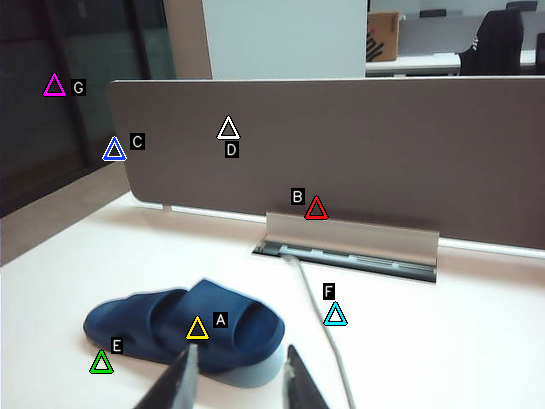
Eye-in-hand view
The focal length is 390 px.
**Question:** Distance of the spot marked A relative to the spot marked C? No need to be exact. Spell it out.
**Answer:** three hundred sixty-six centimetres

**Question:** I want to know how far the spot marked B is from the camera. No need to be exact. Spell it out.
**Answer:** eighty-seven centimetres

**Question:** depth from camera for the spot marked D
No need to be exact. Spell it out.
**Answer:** eighty-six centimetres

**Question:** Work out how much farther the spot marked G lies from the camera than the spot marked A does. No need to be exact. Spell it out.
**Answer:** two hundred sixty-five centimetres

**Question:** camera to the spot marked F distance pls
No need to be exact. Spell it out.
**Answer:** sixty-five centimetres

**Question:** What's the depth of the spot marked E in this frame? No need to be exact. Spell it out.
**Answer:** fifty-nine centimetres

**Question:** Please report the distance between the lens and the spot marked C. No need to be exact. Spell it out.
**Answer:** three hundred seventy-nine centimetres

